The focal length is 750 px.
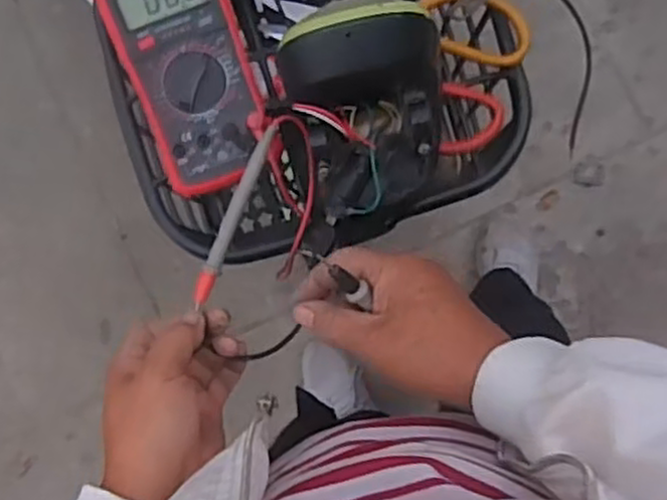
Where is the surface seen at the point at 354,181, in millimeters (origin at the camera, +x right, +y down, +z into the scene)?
(14, -49, 536)

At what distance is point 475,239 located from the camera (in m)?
1.294

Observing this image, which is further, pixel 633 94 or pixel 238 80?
pixel 633 94

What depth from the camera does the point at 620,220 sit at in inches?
52.41

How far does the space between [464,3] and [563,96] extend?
0.841 metres

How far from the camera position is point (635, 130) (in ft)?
4.367

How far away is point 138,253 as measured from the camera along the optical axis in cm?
138.6

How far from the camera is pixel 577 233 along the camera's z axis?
4.380 feet

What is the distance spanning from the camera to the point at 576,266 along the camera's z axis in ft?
4.349

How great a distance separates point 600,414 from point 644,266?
3.450 feet

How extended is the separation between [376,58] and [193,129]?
0.142 meters

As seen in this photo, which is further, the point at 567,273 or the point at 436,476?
the point at 567,273

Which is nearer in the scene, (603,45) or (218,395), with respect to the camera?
(218,395)

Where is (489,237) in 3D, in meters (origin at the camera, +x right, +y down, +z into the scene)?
(0.254, -0.021, 1.273)

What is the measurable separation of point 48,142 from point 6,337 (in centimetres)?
37.7

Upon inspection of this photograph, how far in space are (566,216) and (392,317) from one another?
0.995m

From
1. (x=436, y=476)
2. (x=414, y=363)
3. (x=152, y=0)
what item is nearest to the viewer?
(x=436, y=476)

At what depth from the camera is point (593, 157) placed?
4.383 feet

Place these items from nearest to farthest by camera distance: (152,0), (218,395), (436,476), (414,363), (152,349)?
(436,476)
(414,363)
(152,349)
(218,395)
(152,0)

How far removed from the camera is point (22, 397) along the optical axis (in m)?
1.399

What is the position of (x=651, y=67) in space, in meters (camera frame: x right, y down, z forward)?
(0.529, -0.306, 1.315)

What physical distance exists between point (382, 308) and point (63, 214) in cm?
108.8

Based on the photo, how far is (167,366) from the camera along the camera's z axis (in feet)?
1.395
